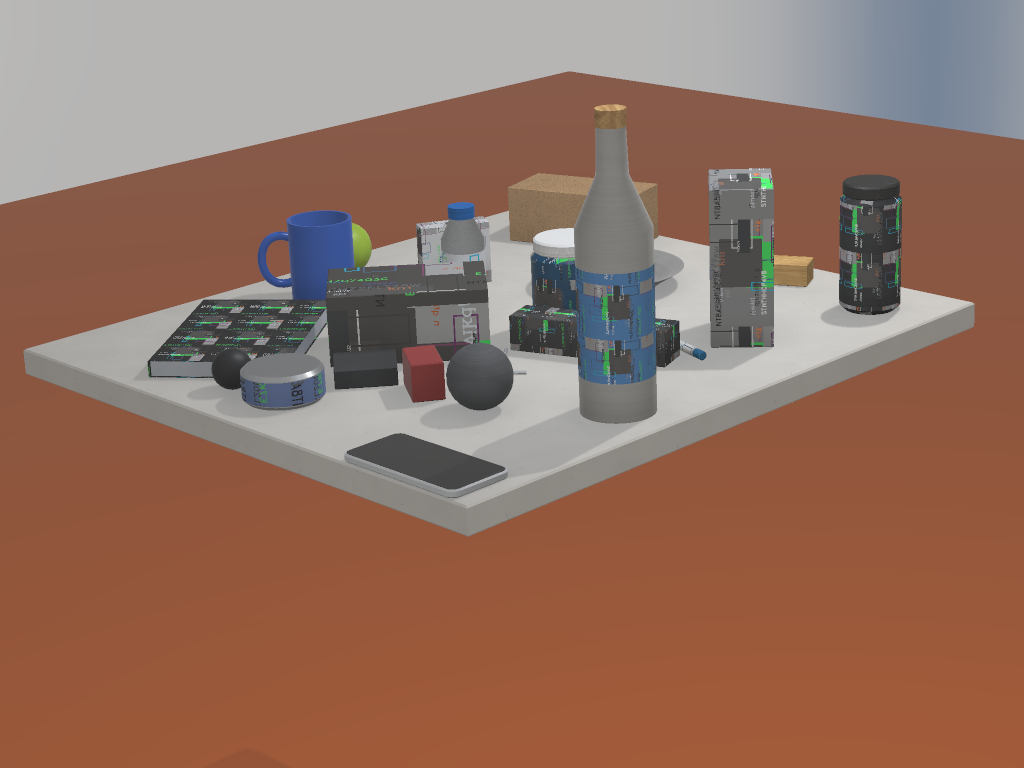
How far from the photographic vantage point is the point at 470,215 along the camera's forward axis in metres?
2.444

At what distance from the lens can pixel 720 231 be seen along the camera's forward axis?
229.0cm

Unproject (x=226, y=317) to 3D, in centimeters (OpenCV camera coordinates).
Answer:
(-31.7, -7.4, 244.4)

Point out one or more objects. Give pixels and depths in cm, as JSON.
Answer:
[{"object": "book", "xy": [238, 331], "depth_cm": 239.3}, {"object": "phone", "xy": [426, 465], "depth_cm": 201.6}]

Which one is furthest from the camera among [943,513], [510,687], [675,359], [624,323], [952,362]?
[952,362]

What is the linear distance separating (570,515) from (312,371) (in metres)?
2.200

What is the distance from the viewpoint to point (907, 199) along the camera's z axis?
21.612 ft

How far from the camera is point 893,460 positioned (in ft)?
15.008

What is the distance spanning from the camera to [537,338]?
2.334 m

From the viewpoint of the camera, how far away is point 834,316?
2.419 meters

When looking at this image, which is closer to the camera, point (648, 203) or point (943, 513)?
point (648, 203)

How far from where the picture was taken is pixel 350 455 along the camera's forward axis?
204.9 cm

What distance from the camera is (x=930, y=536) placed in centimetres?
419.3

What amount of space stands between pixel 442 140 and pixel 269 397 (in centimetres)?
547.8

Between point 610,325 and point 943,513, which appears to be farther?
point 943,513

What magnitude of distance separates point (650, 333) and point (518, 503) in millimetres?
237

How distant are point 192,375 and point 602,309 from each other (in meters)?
0.479

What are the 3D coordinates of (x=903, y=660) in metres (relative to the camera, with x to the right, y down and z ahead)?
(0.658, 0.465, 3.704)
